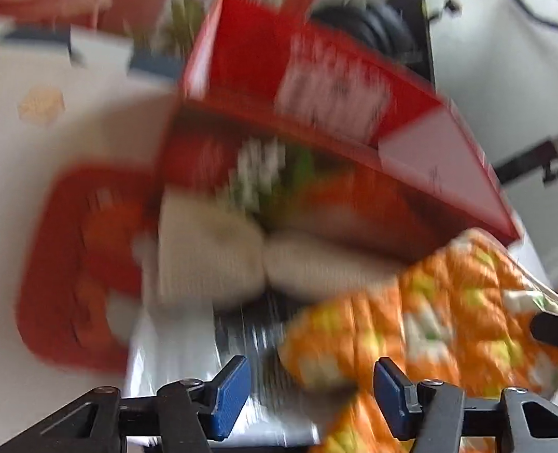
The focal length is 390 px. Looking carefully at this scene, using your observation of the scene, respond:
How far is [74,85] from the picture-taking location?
1.090 feet

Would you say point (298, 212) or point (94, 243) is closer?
point (94, 243)

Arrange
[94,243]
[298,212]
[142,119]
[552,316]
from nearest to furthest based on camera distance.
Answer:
[552,316], [94,243], [298,212], [142,119]

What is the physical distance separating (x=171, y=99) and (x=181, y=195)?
17.9cm

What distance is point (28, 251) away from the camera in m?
0.21

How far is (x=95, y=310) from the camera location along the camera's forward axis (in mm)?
205

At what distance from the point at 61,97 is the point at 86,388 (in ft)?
0.89

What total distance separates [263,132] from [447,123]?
30.7cm

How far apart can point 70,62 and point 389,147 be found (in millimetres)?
400

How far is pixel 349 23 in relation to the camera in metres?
1.10

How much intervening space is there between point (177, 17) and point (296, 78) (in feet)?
1.55

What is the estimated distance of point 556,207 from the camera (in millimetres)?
1017

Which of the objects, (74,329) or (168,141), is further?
(168,141)

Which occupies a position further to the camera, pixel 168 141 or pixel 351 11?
pixel 351 11

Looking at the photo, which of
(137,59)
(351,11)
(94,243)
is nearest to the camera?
(94,243)

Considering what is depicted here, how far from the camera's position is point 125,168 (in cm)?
29.0

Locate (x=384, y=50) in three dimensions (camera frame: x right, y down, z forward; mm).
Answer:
(301, -536, 1044)

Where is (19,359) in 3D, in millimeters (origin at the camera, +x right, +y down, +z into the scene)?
(-141, 65, 164)

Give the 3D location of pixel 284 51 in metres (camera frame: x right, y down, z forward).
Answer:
(0.003, -0.199, 0.406)

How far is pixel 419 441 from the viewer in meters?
0.06

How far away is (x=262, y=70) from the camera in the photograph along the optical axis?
0.42 meters

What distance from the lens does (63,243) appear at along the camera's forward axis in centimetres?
22.3

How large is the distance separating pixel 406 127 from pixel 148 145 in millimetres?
325
